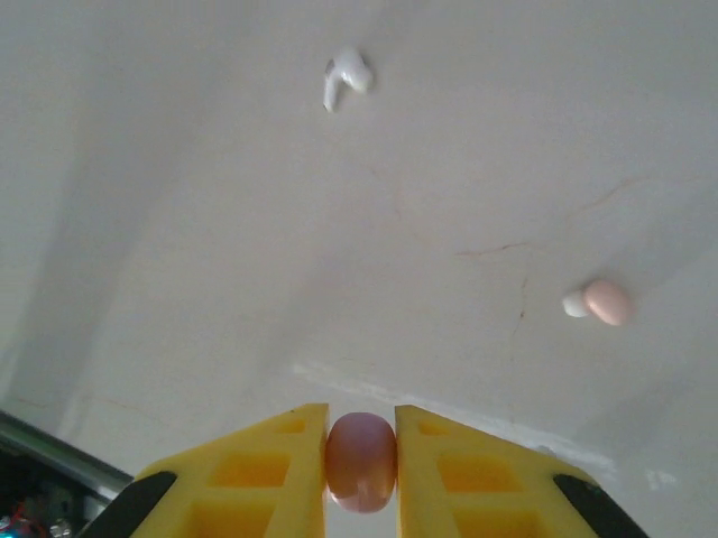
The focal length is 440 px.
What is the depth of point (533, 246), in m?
0.214
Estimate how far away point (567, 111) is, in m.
0.202
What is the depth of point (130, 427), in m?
0.335
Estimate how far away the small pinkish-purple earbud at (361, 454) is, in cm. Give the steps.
True size ~ 1.8 cm
Opposite edges: (361, 413), (361, 512)
Size in pixels = 512 - 413 = 99 px
Depth = focal length * true size / size in pixels = 440 * 1.8 / 99 = 8.0 cm
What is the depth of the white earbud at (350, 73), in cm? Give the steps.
True size ~ 2.6 cm
Opposite edges: (324, 88), (367, 64)
Size in pixels = sqrt((367 - 324)**2 + (88 - 64)**2) = 49 px
Depth = focal length * true size / size in pixels = 440 * 2.6 / 49 = 23.3 cm
